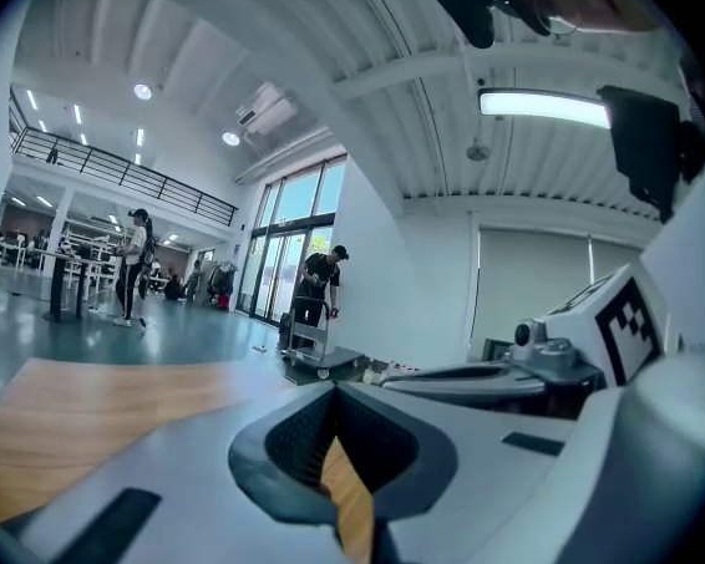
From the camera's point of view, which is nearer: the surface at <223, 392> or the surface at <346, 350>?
the surface at <223, 392>
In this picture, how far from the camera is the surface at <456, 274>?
2.37 m
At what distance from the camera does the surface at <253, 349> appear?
2.45 m
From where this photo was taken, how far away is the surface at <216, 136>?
4.19 m
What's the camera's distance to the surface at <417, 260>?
2.65 m
